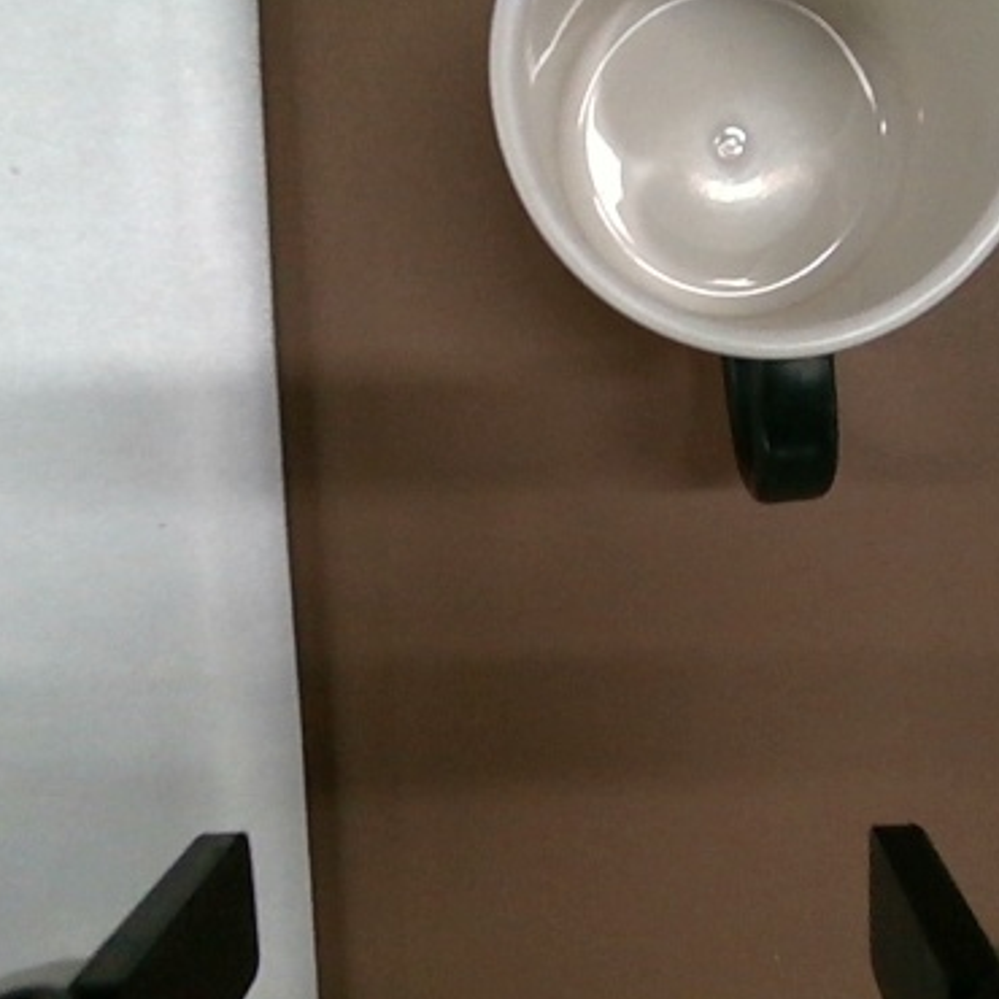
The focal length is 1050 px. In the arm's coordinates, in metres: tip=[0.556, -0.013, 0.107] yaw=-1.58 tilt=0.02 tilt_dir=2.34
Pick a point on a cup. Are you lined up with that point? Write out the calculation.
Cup: pixel (778, 52)
Going straight down, the gripper lands at: (595, 631)
Offset right in the picture ≈ 0.048 m
Offset up in the picture ≈ 0.146 m
Picture right, in the arm's axes = (cos(yaw), sin(yaw)) = (cos(-1.58), sin(-1.58)) = (-0.009, -1.000)
Picture up, in the arm's axes = (-sin(yaw), cos(yaw)) = (1.000, -0.009)
Move = offset right · picture right + offset up · picture up = 0.048 · (-0.009, -1.000) + 0.146 · (1.000, -0.009) = (0.146, -0.049) m
New position = tip + move = (0.556, -0.013) + (0.146, -0.049) = (0.702, -0.062) m
Distance to move = √(0.146² + (-0.049)²) = 0.154 m
Lined up (within 0.02 m)? 0.154 ≥ 0.02, so no
